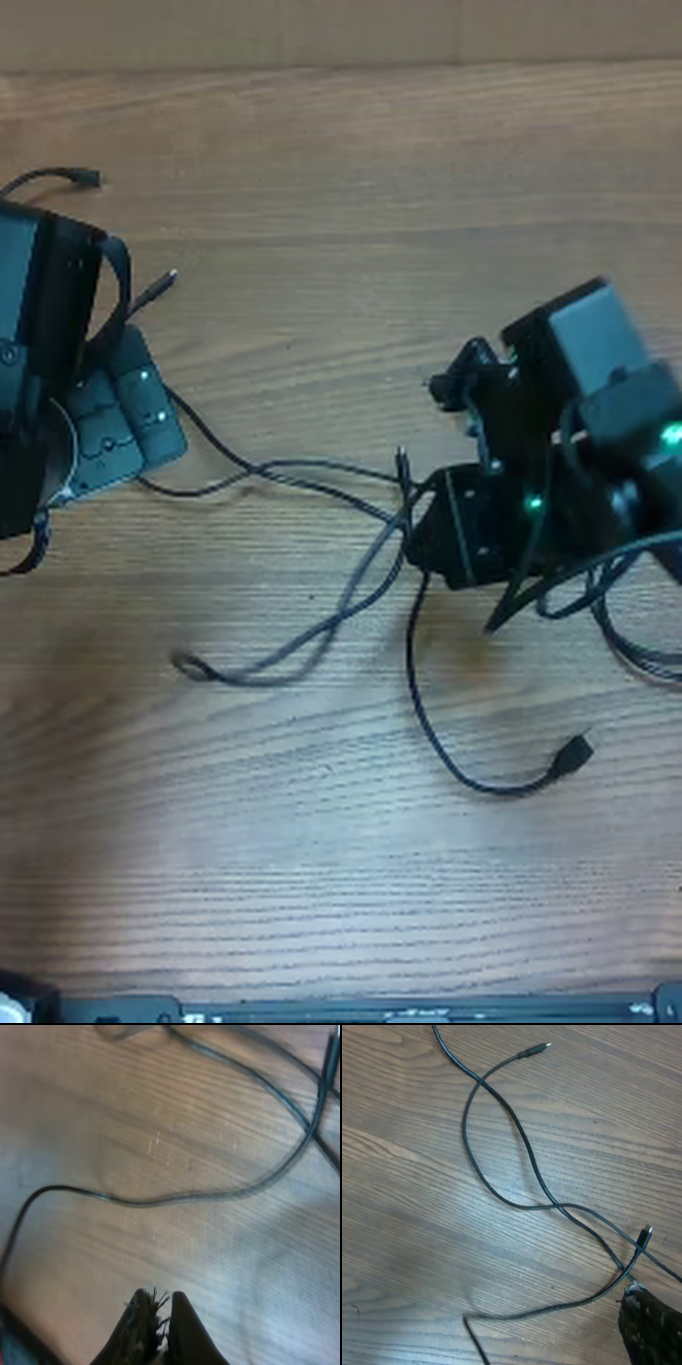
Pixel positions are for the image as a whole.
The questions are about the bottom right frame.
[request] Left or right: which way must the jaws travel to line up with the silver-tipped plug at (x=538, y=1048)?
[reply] Right, I think.
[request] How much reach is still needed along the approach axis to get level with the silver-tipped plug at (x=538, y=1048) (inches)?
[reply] 13.5 in from the fingertips.
